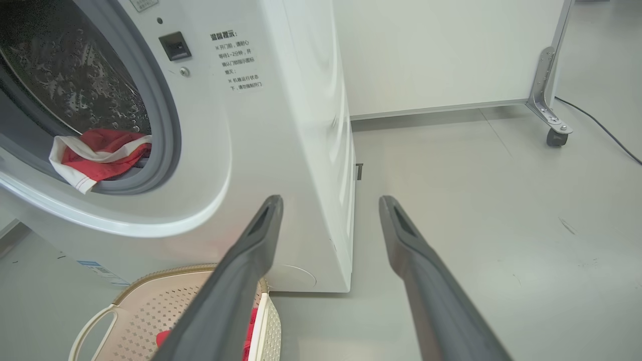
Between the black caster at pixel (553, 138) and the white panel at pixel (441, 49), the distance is 13.9 inches.
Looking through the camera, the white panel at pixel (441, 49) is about 24.6 inches away.
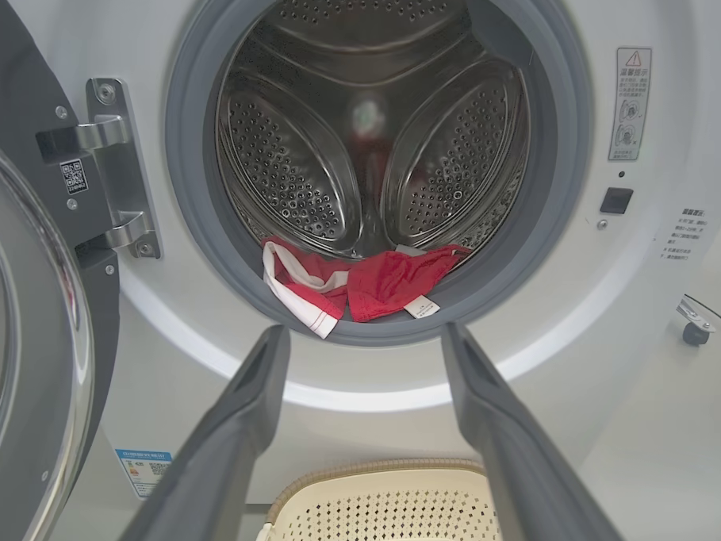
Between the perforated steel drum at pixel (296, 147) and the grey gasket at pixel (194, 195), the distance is 11.7 inches.
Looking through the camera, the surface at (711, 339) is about 34.7 inches away.
